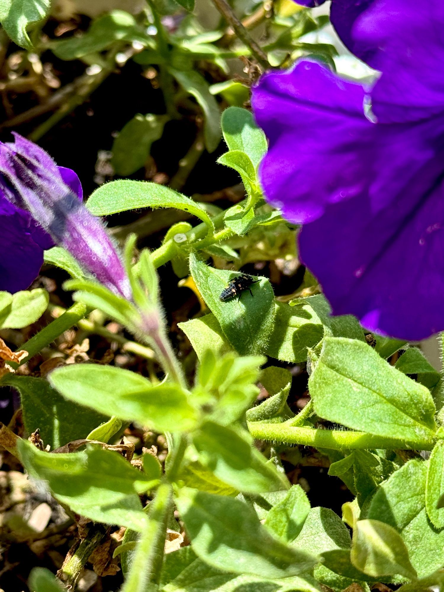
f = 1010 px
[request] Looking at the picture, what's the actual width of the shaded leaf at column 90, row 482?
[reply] 1.1 centimeters, roughly.
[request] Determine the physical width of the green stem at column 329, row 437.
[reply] Approximately 0.3 centimeters.
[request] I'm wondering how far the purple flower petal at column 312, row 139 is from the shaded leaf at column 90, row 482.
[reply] Close to 6.5 centimeters.
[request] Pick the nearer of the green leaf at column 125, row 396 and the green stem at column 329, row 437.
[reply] The green leaf.
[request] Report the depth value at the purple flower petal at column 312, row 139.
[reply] Estimated at 15.7 centimeters.
